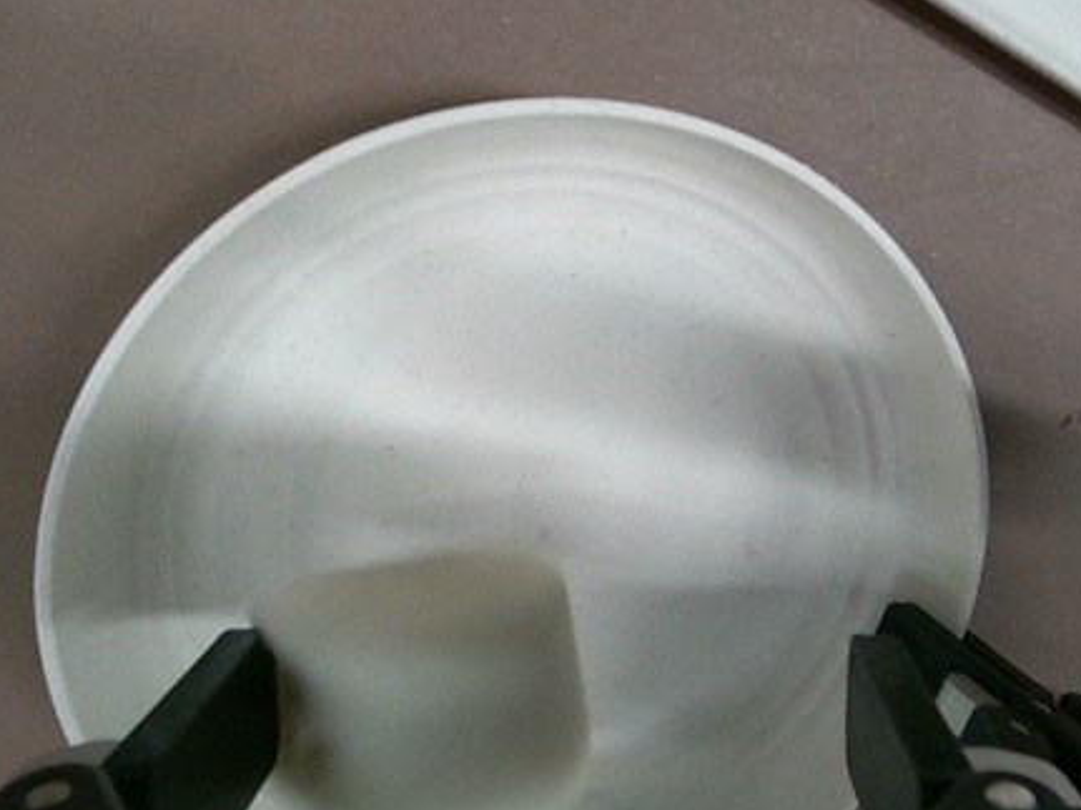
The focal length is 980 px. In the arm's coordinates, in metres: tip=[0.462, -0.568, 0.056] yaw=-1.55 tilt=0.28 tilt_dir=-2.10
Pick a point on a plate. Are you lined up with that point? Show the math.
Plate: at (568, 337)
Where the gripper would land: (543, 637)
Gap right in the image ≈ 0.014 m
Gap up in the image ≈ 0.048 m
Image right, in the arm's axes = (cos(yaw), sin(yaw)) = (cos(-1.55), sin(-1.55)) = (0.021, -1.000)
Image up, in the arm's axes = (-sin(yaw), cos(yaw)) = (1.000, 0.021)
Move = gap right × image right + gap up × image up = 0.014 × (0.021, -1.000) + 0.048 × (1.000, 0.021) = (0.048, -0.013) m
New position = tip + move = (0.462, -0.568) + (0.048, -0.013) = (0.510, -0.581) m
Distance to move = √(0.048² + (-0.013)²) = 0.050 m
Lined up (within 0.02 m)? 0.050 ≥ 0.02, so no
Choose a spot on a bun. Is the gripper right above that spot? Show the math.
Bun: at (442, 678)
Where the gripper would land: (543, 637)
Gap right in the image ≈ -0.019 m
Gap up in the image ≈ 0.006 m (measured in the arm's xy plane; from this camera angle, the point appears below the landing spot)
Image right, in the arm's axes = (cos(yaw), sin(yaw)) = (cos(-1.55), sin(-1.55)) = (0.021, -1.000)
Image up, in the arm's axes = (-sin(yaw), cos(yaw)) = (1.000, 0.021)
Move = gap right × image right + gap up × image up = -0.019 × (0.021, -1.000) + 0.006 × (1.000, 0.021) = (0.006, 0.019) m
New position = tip + move = (0.462, -0.568) + (0.006, 0.019) = (0.468, -0.549) m
Distance to move = √(0.006² + 0.019²) = 0.01992 m
Lined up (within 0.02 m)? 0.01992 < 0.02, so yes
